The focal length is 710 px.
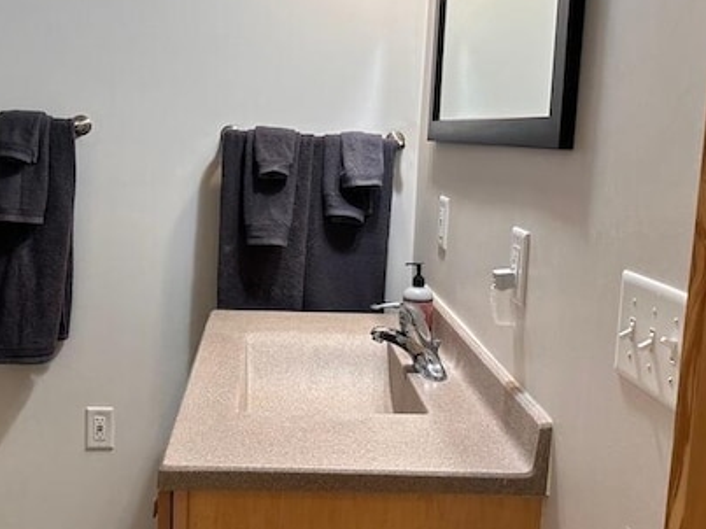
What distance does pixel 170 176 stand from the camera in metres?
1.87

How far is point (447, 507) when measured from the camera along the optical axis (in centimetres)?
99

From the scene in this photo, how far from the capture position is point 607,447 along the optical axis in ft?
2.79

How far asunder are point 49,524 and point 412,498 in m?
1.43

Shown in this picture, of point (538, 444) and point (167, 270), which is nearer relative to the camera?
point (538, 444)

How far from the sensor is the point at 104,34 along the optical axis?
1791mm

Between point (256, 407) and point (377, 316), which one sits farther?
point (377, 316)

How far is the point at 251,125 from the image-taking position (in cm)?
187

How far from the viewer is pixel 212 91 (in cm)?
185

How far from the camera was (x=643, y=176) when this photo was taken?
776mm

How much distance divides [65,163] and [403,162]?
884 mm

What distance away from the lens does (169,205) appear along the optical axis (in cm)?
188

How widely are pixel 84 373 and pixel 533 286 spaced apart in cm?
134

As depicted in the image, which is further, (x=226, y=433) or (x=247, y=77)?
(x=247, y=77)

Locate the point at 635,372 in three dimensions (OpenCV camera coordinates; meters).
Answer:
(0.29, 0.11, 0.78)

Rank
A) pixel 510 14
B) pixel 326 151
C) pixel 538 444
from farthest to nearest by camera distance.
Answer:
pixel 326 151 > pixel 510 14 > pixel 538 444

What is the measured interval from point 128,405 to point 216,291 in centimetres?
41

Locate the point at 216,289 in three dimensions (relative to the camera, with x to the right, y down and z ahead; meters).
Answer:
(-0.37, 0.07, 1.91)

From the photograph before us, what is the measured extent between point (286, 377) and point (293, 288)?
0.34m

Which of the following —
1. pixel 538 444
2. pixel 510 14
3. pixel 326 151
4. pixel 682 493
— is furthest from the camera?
pixel 326 151

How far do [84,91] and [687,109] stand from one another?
1533mm

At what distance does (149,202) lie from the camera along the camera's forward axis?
1.87 m

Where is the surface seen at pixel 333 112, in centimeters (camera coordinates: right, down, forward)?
(-5, -41, 189)
